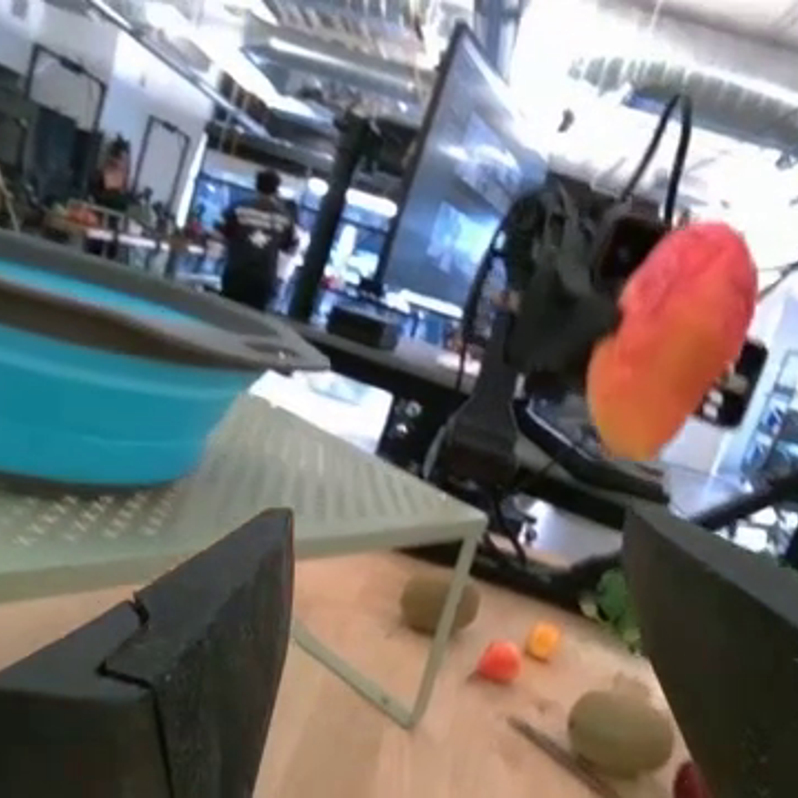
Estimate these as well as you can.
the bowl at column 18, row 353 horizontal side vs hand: Left
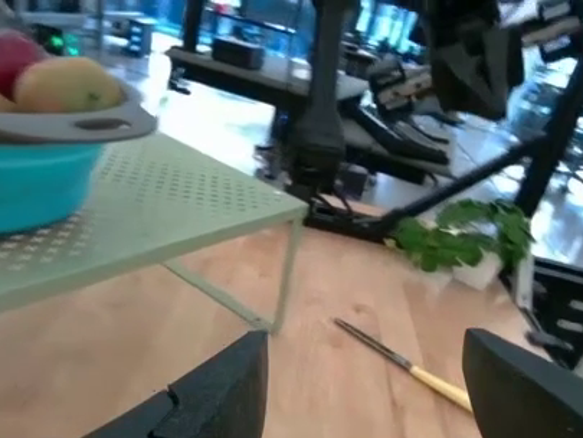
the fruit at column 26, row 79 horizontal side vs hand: Left
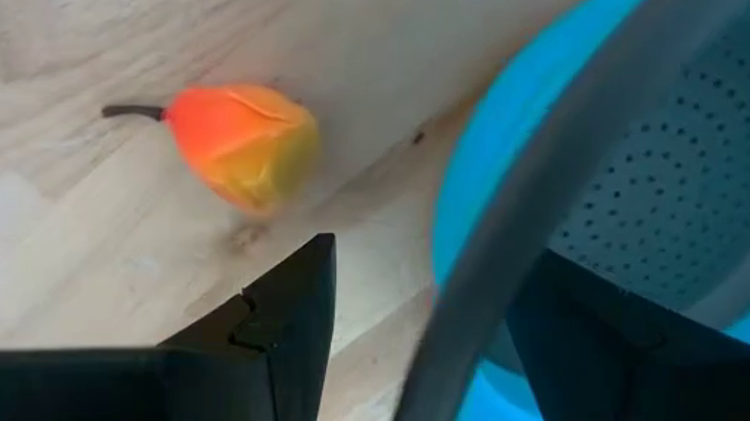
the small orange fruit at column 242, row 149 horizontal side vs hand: Left
